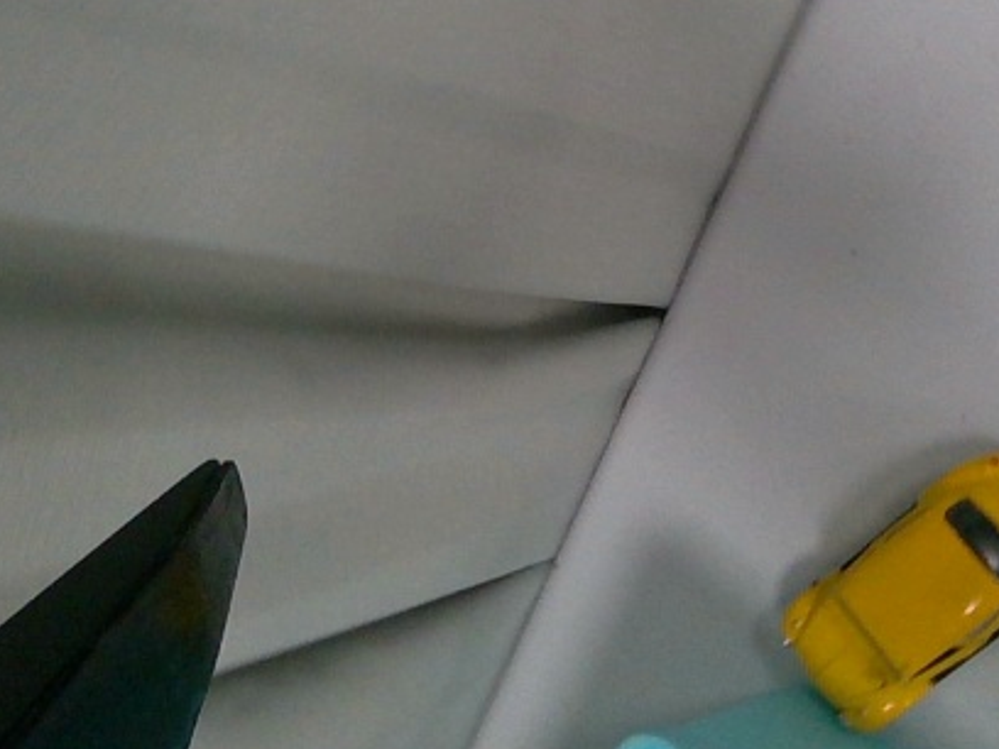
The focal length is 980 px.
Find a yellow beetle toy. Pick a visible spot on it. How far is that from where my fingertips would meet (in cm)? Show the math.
Where the fingertips would meet: pixel (618, 467), depth: about 10.2 cm
Yellow beetle toy: pixel (919, 586), depth: about 29.8 cm
Ahead = object depth - fingertip depth = 29.8 - 10.2 = 19.6 cm
Right of the fingertips: about 11.0 cm
Down from the fingertips: about 7.8 cm
Distance = sqrt(ahead^2 + right^2 + down^2) = sqrt(19.6^2 + 11.0^2 + 7.8^2) = 23.8 cm
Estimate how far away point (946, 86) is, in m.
0.353
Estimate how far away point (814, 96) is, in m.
0.382
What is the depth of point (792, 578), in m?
0.365
